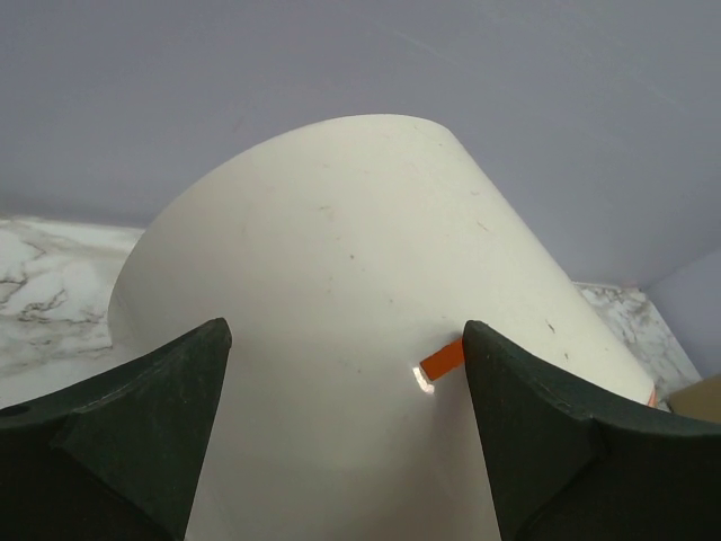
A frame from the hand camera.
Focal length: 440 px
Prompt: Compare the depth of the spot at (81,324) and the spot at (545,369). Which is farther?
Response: The spot at (81,324)

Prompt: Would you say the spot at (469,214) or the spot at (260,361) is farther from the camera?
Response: The spot at (469,214)

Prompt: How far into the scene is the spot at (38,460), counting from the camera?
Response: 6.3 centimeters

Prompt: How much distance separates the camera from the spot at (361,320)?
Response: 14.3 centimeters

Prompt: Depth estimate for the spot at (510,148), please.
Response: 45.1 centimeters

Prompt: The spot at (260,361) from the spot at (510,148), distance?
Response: 39.1 centimeters

